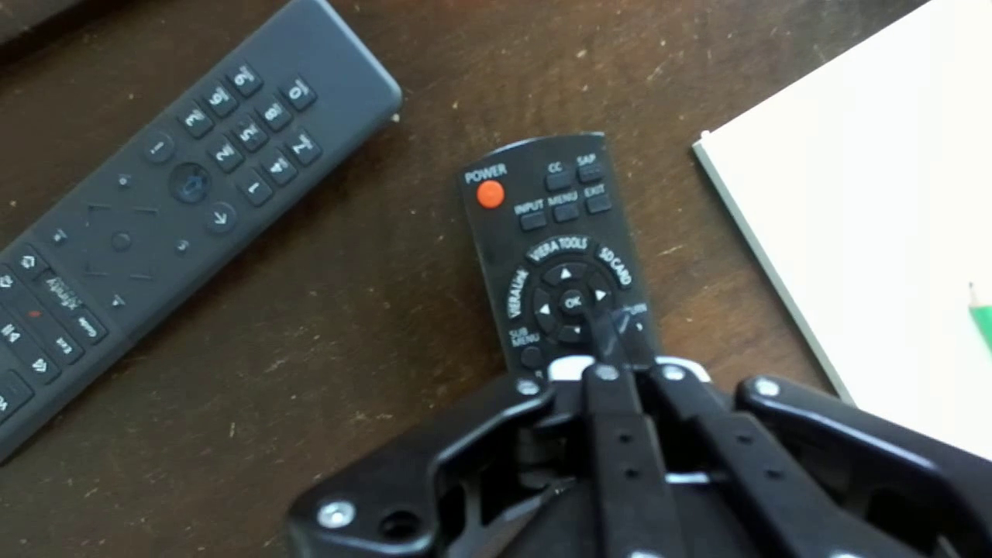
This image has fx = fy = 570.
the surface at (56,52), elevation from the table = 0.0 cm
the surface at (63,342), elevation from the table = 1.9 cm
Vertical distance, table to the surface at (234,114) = 2.4 cm
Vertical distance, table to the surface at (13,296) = 1.9 cm
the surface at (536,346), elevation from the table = 2.5 cm
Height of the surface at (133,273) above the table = 2.1 cm
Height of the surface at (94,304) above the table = 2.0 cm
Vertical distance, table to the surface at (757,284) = 0.0 cm
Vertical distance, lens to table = 19.6 cm
